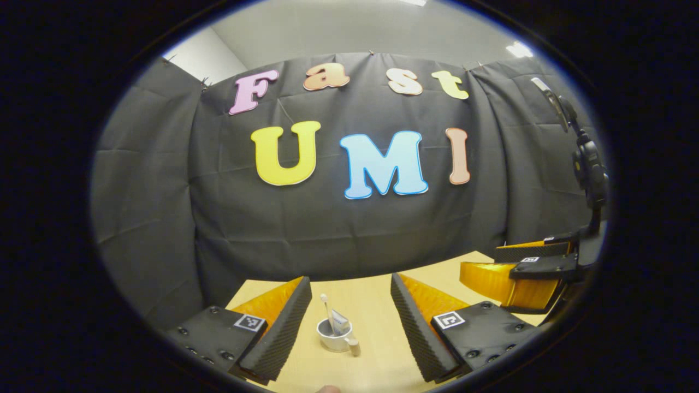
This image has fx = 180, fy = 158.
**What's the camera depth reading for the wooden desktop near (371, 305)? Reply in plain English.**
The wooden desktop near (371, 305) lies at roughly 485 mm from the camera.

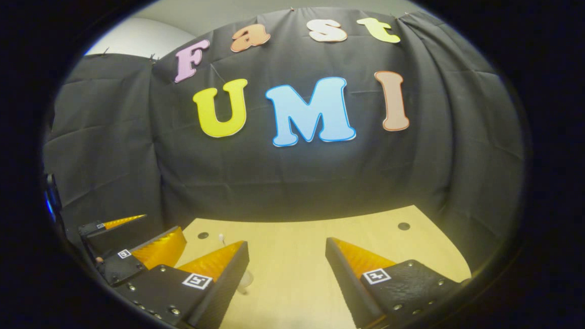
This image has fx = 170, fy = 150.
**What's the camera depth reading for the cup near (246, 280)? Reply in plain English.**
The cup near (246, 280) lies at roughly 351 mm from the camera.

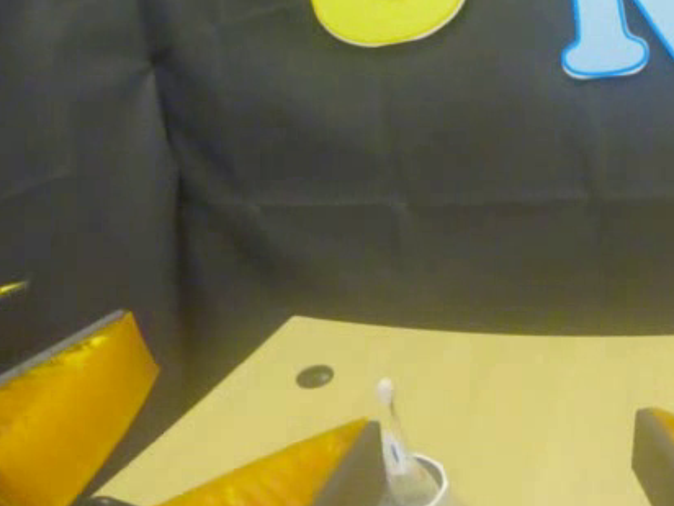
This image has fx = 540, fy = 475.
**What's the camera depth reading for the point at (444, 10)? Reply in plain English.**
The point at (444, 10) lies at roughly 639 mm from the camera.

